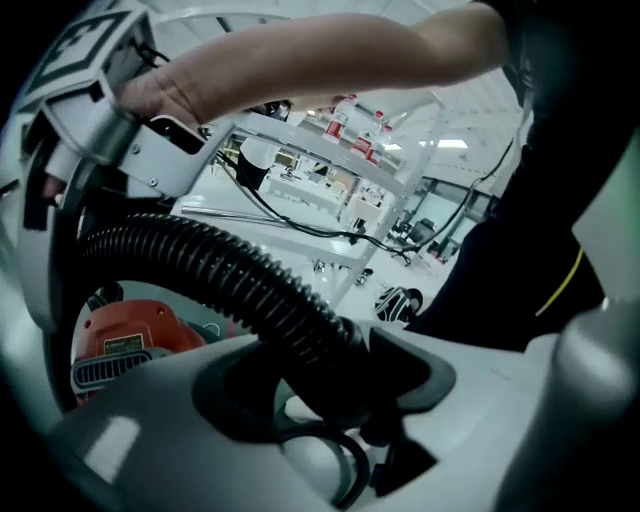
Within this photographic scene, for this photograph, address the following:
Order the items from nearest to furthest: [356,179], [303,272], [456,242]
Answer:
1. [356,179]
2. [303,272]
3. [456,242]

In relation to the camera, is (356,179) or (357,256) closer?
(357,256)

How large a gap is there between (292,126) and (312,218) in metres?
0.505

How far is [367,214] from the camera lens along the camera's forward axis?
2735 millimetres

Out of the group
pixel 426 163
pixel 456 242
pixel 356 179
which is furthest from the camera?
pixel 456 242

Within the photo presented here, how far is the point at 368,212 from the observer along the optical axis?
2712 mm

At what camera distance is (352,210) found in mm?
2686

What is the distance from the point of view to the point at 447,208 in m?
3.486

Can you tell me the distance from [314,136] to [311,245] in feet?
1.275

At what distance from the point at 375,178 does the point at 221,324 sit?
2.677 ft

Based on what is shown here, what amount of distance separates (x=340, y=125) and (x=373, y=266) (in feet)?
6.993

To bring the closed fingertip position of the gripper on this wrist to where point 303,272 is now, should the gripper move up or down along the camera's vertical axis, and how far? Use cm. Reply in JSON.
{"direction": "down", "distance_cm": 9.1}

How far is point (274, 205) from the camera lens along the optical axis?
790mm

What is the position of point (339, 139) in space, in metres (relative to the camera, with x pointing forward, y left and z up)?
(0.457, -0.051, 0.413)

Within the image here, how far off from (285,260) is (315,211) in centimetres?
51.4

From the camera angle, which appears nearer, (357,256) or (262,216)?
(262,216)

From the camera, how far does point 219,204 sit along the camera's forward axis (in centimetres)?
57.0

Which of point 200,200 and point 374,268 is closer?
point 200,200

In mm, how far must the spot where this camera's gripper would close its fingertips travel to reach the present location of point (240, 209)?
666

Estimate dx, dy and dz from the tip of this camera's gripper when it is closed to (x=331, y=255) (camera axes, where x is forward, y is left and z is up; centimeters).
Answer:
(52.2, -2.0, 5.3)

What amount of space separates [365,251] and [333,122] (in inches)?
20.56

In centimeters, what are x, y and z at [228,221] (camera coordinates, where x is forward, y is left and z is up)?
(50.0, 36.0, 12.7)

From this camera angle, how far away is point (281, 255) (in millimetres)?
1299

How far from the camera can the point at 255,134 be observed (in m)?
0.747

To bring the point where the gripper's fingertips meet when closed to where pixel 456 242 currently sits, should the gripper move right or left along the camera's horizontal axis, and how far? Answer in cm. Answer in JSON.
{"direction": "right", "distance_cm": 332.2}

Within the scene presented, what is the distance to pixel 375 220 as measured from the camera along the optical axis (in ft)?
9.277

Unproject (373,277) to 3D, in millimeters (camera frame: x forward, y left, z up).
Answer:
(2021, -671, -306)
